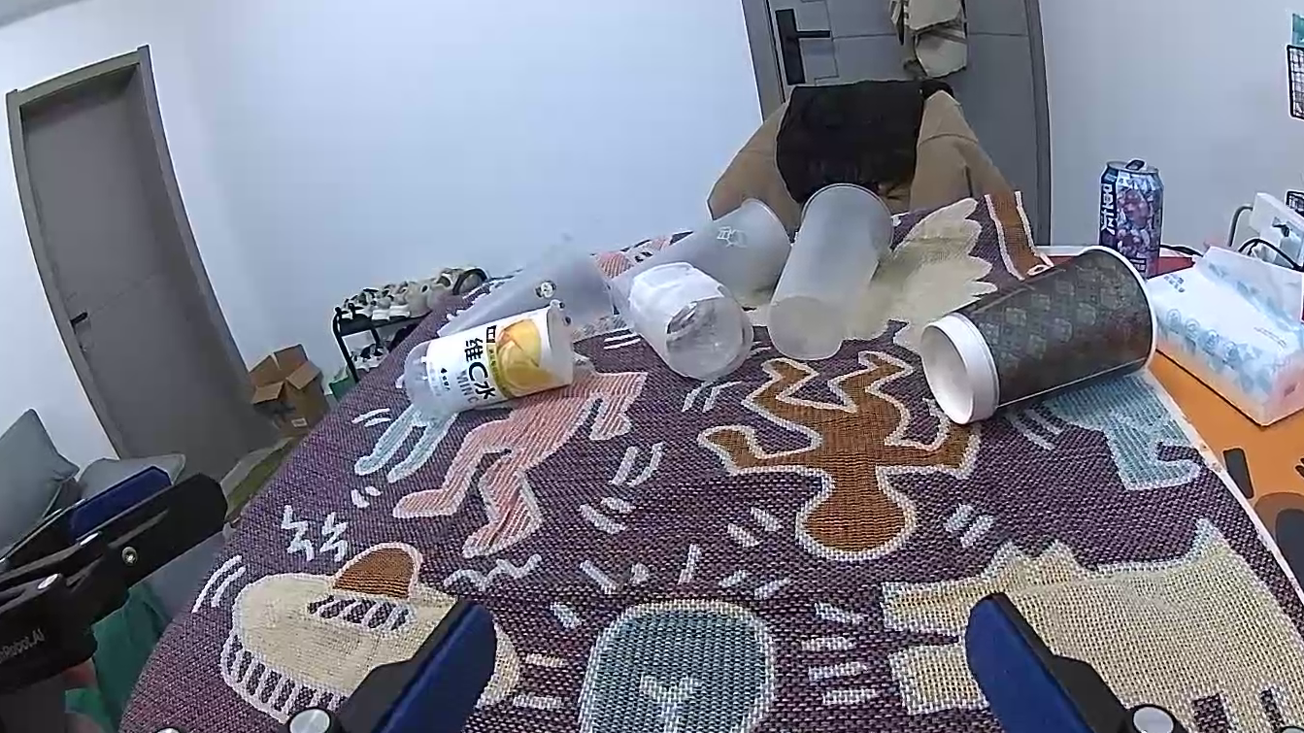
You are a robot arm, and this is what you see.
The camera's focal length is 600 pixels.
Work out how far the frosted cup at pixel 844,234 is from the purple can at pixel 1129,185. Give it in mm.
281 mm
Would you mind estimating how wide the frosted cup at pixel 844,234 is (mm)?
66 mm
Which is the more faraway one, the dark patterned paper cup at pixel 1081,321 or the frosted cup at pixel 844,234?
the frosted cup
